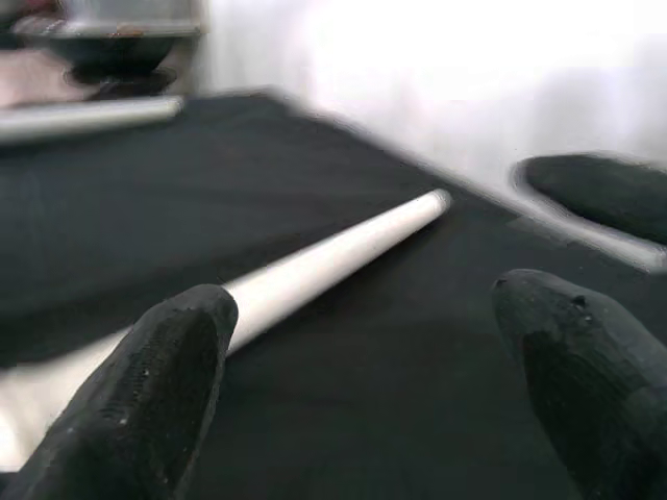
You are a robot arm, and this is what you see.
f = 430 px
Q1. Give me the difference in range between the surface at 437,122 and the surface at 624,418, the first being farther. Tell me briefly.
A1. Roughly 0.572 m.

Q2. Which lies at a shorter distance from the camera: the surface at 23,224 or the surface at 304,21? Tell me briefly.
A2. The surface at 23,224 is closer.

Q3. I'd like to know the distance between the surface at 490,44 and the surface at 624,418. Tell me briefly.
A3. Around 0.584 m.

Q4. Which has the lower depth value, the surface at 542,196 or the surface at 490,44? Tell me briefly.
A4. Going with the surface at 542,196.

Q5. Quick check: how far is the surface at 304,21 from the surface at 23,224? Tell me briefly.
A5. roughly 0.631 m

